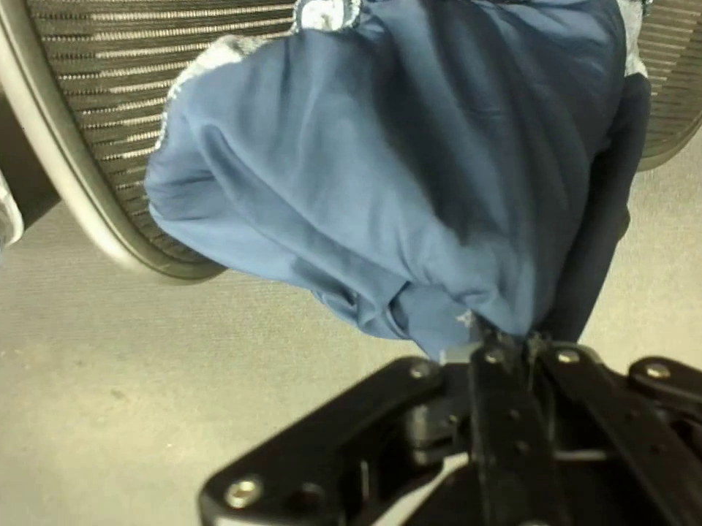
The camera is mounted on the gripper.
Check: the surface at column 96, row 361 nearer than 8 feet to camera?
Yep.
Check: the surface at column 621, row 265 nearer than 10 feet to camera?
Yep.
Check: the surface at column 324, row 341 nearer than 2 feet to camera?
Nope.
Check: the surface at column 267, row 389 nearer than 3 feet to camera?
Nope.
